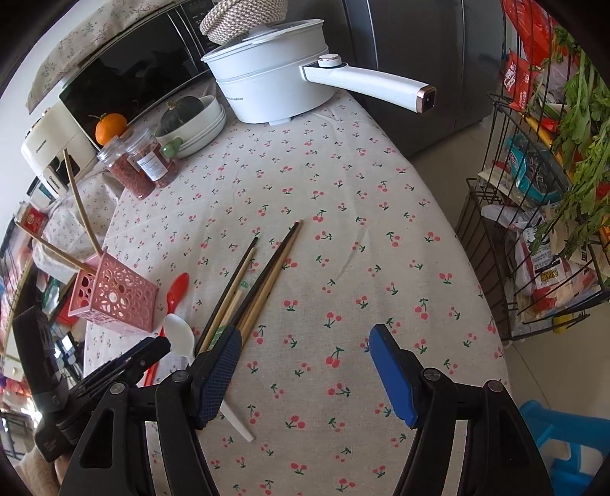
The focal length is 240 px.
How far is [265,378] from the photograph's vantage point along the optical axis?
0.193 m

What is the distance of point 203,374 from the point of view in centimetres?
7.6

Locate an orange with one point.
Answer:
[111, 127]

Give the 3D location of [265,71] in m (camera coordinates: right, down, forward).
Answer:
(-0.064, -0.308, 0.267)

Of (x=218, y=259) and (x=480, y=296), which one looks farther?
(x=218, y=259)

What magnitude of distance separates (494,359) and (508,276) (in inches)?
7.37

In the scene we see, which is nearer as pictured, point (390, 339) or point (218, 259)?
point (390, 339)

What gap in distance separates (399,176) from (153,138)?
41.2cm

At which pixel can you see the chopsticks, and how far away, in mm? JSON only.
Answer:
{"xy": [258, 287], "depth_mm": 231}

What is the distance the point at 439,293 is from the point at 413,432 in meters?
0.123

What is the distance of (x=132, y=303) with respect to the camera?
223mm

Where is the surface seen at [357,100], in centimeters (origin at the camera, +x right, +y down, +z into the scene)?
(11.6, -38.6, 43.1)

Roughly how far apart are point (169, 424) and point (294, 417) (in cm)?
14.7

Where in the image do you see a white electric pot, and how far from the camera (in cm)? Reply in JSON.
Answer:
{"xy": [275, 76], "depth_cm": 27.8}

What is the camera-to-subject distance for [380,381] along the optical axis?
167 millimetres

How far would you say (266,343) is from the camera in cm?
20.9

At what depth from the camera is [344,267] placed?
0.224 meters

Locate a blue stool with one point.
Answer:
[564, 438]

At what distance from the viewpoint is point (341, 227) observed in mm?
246

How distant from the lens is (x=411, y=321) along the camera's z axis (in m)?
0.183

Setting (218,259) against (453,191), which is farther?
(453,191)
